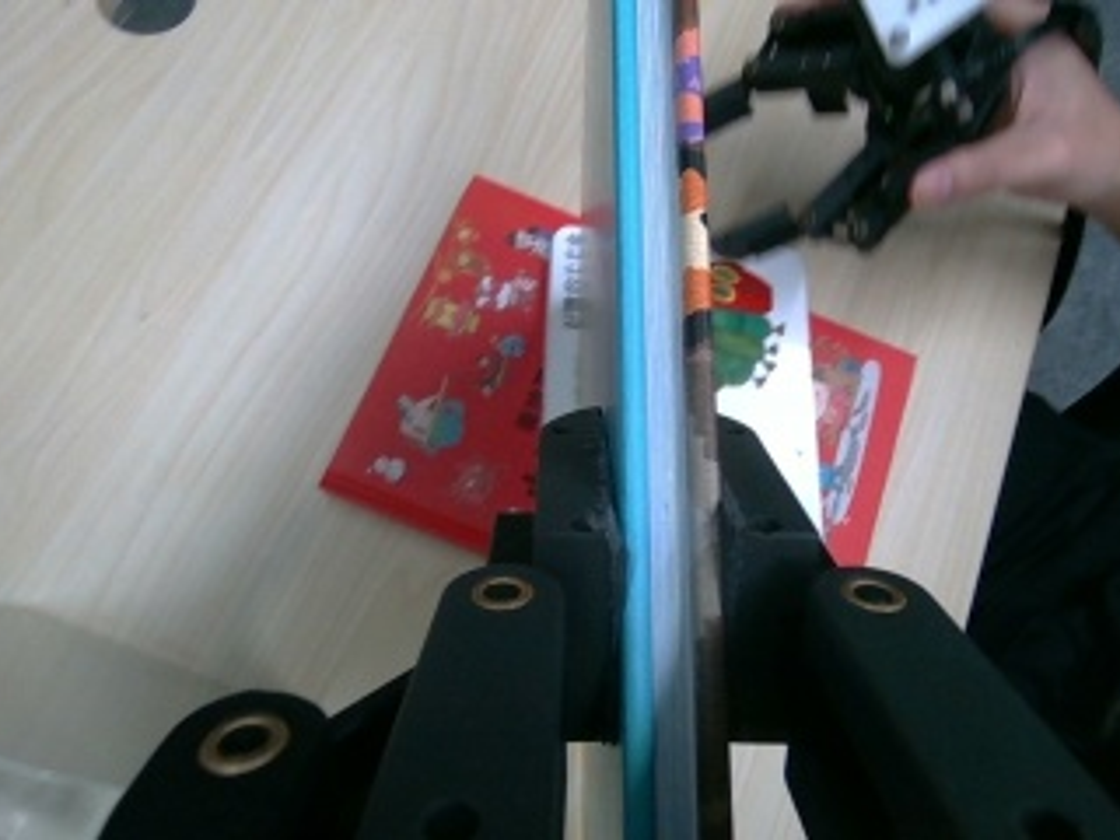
What size is the book at (435, 449) along its longest edge? Answer in centimeters.
17.2 cm
Please work out how wide the book at (435, 449) is. Answer in centimeters.
7.6 cm
How much distance separates the camera from the book at (435, 449)? Answer in centimeters.
34.5 cm
